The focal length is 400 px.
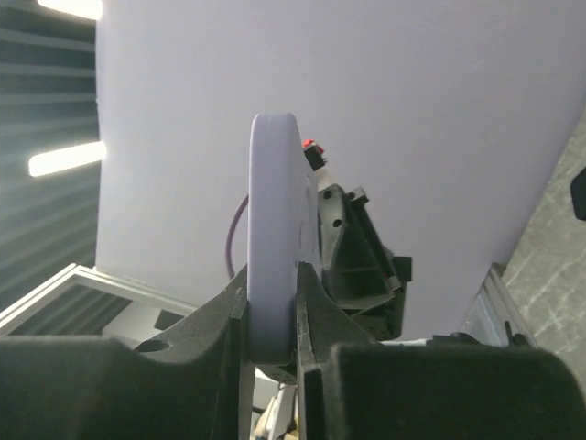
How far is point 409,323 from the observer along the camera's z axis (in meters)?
0.877

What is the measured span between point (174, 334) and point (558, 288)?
2.085 feet

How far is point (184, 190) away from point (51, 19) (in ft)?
6.945

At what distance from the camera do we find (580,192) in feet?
1.826

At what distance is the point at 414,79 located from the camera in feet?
2.269

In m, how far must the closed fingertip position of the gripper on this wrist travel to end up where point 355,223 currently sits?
0.167

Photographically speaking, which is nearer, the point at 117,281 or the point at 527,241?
the point at 527,241

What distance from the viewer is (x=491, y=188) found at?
2.411ft

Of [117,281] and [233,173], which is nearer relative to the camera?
[233,173]

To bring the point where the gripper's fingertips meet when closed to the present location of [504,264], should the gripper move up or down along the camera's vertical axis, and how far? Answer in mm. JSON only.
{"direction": "down", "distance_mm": 70}

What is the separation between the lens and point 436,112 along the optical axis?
70.4 centimetres

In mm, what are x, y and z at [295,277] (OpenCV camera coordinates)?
(1, 16, 115)

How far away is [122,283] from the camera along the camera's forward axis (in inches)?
37.99

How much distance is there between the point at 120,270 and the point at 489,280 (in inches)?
33.05

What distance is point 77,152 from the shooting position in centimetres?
262.5

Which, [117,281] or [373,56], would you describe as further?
[117,281]

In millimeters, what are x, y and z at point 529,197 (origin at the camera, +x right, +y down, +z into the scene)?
(436, -41, 726)

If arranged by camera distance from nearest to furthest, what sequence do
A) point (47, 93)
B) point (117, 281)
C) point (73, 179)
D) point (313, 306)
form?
point (313, 306), point (117, 281), point (47, 93), point (73, 179)

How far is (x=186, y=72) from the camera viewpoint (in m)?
0.766

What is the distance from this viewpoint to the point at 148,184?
87.3cm

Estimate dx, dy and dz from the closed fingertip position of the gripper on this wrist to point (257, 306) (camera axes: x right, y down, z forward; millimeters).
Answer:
(-4, 5, -44)

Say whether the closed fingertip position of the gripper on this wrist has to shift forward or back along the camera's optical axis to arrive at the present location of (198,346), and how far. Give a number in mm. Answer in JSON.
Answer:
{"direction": "back", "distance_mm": 79}

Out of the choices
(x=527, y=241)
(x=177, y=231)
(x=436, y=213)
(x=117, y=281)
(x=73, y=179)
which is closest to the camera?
(x=527, y=241)

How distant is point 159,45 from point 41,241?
2.490 metres

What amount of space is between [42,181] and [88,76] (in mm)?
763

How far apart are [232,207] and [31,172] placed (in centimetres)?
200.8

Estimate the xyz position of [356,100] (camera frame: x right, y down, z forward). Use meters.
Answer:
(0.116, -0.218, 0.724)
